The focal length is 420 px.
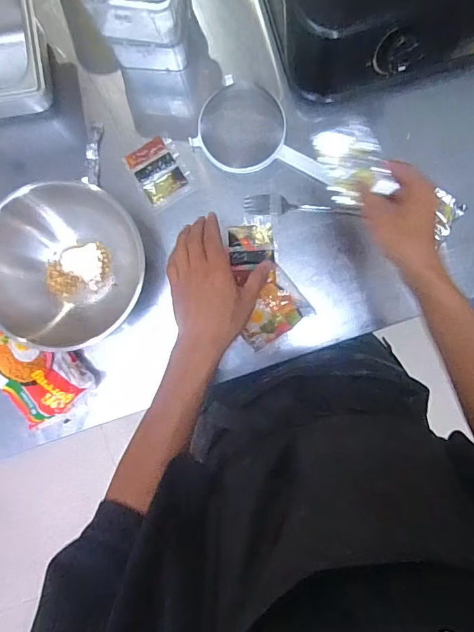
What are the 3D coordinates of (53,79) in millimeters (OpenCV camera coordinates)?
(-251, -325, 560)

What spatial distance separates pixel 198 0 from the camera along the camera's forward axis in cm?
54.9

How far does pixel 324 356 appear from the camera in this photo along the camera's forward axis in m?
0.52

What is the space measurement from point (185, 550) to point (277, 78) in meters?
0.54

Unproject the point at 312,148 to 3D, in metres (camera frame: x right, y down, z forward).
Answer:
(0.098, -0.218, 0.533)

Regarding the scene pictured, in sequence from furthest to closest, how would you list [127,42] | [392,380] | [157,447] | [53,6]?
[53,6]
[127,42]
[392,380]
[157,447]

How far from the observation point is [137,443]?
1.287 feet

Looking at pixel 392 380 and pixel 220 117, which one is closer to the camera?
pixel 392 380

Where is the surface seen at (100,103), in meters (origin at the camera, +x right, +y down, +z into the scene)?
(-0.184, -0.290, 0.557)

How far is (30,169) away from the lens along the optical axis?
1.945 ft

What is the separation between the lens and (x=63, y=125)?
58.5 centimetres

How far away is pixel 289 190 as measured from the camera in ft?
1.78

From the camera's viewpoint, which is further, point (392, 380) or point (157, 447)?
point (392, 380)

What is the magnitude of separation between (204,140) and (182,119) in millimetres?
44

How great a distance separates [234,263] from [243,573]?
331mm

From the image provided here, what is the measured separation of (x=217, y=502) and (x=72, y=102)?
0.55 meters

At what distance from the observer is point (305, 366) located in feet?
1.61

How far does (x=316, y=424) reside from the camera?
0.39 meters

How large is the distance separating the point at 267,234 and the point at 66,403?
1.064ft

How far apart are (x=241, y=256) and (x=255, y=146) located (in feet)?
0.50

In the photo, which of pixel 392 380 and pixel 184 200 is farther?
pixel 184 200

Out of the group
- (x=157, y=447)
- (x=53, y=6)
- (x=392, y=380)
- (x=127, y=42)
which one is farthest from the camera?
(x=53, y=6)

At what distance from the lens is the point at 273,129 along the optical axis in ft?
1.75
